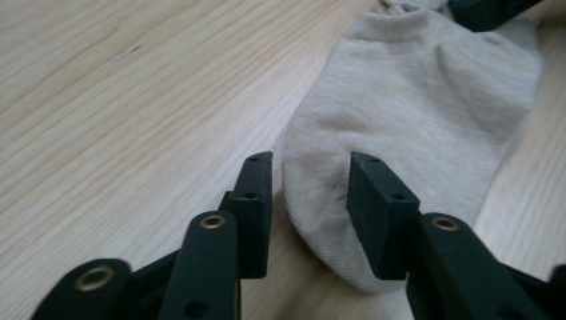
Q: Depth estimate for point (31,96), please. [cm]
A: From the viewpoint of this photo, point (31,96) is 13.8 centimetres away.
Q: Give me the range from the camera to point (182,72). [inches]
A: Measured from the camera, point (182,72) is 5.7 inches away.
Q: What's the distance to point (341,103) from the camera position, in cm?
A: Point (341,103) sits 11.8 centimetres from the camera.
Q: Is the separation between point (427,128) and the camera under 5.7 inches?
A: Yes
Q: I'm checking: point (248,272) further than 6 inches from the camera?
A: No
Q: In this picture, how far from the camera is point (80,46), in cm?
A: From the lens, point (80,46) is about 15.3 centimetres away.
